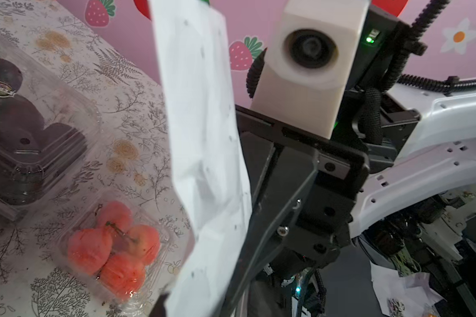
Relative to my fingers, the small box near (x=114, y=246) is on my left.
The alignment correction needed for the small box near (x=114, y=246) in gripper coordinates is 10cm to the left and 13cm down.
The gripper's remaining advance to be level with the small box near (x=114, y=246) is 14cm.
